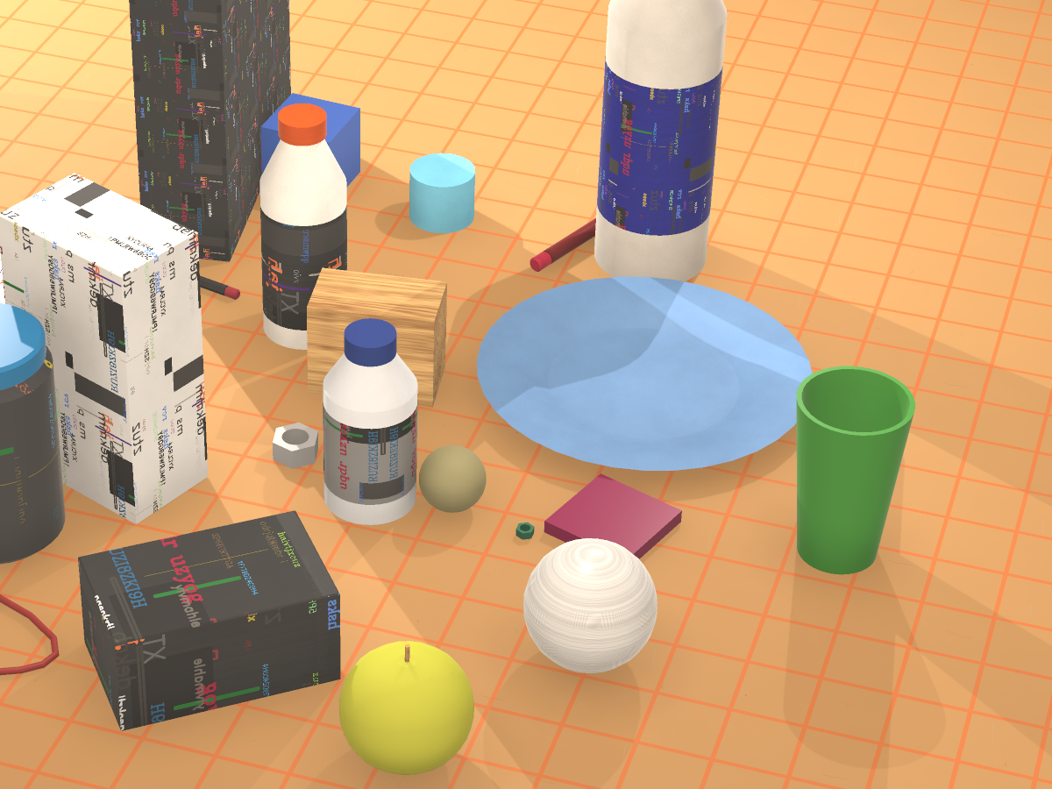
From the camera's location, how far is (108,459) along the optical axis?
62.91 inches

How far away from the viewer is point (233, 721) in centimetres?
147.7

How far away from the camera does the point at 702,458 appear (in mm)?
1661

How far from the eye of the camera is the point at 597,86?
205.5cm

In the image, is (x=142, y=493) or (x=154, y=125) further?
(x=154, y=125)

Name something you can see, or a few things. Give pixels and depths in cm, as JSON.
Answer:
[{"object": "plate", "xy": [643, 373], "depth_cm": 174.7}, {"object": "block", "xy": [385, 302], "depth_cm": 169.4}]

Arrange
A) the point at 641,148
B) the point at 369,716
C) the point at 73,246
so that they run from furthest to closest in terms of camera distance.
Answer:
the point at 641,148 > the point at 73,246 > the point at 369,716

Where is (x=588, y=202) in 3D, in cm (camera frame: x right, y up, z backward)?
(4.4, 13.4, -192.0)

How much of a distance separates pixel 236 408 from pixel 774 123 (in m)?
0.52

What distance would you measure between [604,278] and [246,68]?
0.903ft

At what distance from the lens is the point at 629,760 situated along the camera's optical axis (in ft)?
4.80

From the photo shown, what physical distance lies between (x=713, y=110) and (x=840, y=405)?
0.28 m

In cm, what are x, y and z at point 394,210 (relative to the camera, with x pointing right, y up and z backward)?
(-9.1, 12.7, -190.3)

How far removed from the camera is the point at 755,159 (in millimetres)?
1976

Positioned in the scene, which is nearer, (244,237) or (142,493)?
(142,493)

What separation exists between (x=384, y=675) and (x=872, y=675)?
28.7 cm

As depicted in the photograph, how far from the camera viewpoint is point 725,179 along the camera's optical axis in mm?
1952

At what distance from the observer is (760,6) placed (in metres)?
2.17
